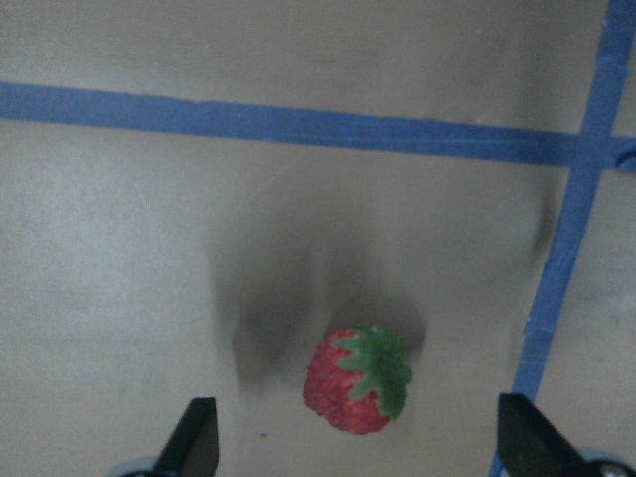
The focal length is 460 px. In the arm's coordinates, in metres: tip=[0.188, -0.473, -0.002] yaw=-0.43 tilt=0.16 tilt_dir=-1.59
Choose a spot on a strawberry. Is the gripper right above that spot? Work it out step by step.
Strawberry: at (359, 375)
Where the gripper would land: (353, 401)
Offset right in the image ≈ -0.002 m
Offset up in the image ≈ 0.026 m
Image right, in the arm's axes = (cos(yaw), sin(yaw)) = (cos(-0.43), sin(-0.43)) = (0.909, -0.417)
Image up, in the arm's axes = (-sin(yaw), cos(yaw)) = (0.417, 0.909)
Move = offset right * image right + offset up * image up = -0.002 * (0.909, -0.417) + 0.026 * (0.417, 0.909) = (0.009, 0.024) m
Target = tip + move = (0.188, -0.473) + (0.009, 0.024) = (0.197, -0.449) m
Distance to move = sqrt(0.009^2 + 0.024^2) = 0.026 m
Lined up (within 0.02 m)? 0.026 >= 0.02, so no
